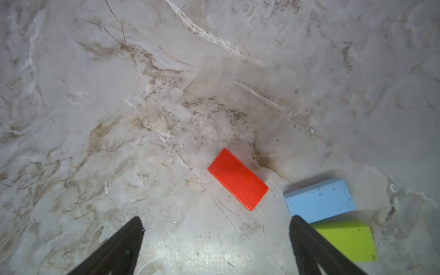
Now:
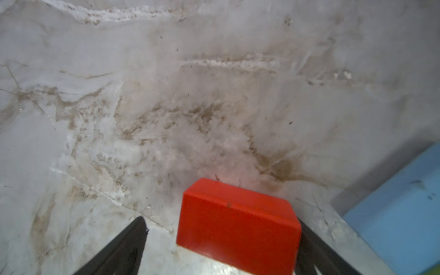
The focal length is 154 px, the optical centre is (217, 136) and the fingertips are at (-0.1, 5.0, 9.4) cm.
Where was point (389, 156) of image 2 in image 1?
[314, 175]
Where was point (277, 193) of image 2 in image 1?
[256, 171]
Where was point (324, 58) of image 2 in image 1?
[305, 118]
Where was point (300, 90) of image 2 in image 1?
[288, 127]
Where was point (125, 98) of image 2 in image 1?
[194, 84]
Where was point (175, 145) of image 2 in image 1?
[213, 123]
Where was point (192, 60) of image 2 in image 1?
[242, 84]
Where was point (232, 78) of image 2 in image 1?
[259, 104]
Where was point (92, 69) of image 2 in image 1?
[180, 57]
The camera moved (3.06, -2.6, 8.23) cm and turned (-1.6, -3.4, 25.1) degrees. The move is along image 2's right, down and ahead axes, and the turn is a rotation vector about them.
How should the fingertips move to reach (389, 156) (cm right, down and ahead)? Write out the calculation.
Match in image 1: (314, 175)
Lens distortion: small
With the camera's turn undone = (314, 175) rotated by (1.6, 3.4, -25.1) degrees = (334, 124)
Disparity in x = 334 - 389 = -55 px
Pixels from centre = 334 - 217 = 117 px
Depth = (focal length * move right - pixels from centre * move ahead) / disparity = (154 * 3.06 - 117 * 8.23) / (-55) = (471.24 - 962.91) / (-55) = -491.67 / (-55) = 8.9 cm
Right of the camera = (x - centre x) * depth / focal length = (389 - 217) * 8.9 / 154 = 9.9 cm
Down from the camera = (y - centre y) * depth / focal length = (156 - 136) * 8.9 / 154 = 1.2 cm
Offset = (right, down, depth) - fingertips = (9.9, 1.2, 8.9) - (-0.1, 5.0, 9.4) = (10.0, -3.8, -0.5) cm
Is that point where the fingertips would close? no
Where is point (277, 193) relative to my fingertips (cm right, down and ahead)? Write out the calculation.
Match in image 1: (256, 171)
Lens distortion: small
With the camera's turn undone = (256, 171) rotated by (1.6, 3.4, -25.1) degrees = (276, 145)
Disparity in y = 145 - 193 = -48 px
Pixels from centre = 145 - 136 = 9 px
Depth = (focal length * move down - pixels from centre * move ahead) / disparity = (154 * (-2.6) - 9 * 8.23) / (-48) = (-400.4 - 74.07) / (-48) = -474.47 / (-48) = 9.9 cm
Right of the camera: about 3.9 cm
Down from the camera: about 3.5 cm
Offset = (right, down, depth) - fingertips = (3.9, 3.5, 9.9) - (-0.1, 5.0, 9.4) = (4.0, -1.5, 0.5) cm
Is that point where the fingertips would close? maybe
